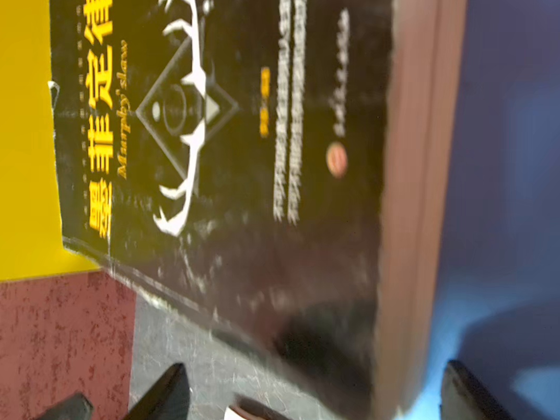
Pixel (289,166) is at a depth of 0.091 meters.
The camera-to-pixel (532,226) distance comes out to 0.083 meters.
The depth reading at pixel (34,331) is 0.514 meters.
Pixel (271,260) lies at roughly 0.099 meters from the camera.
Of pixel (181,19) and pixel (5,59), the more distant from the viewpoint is pixel (5,59).
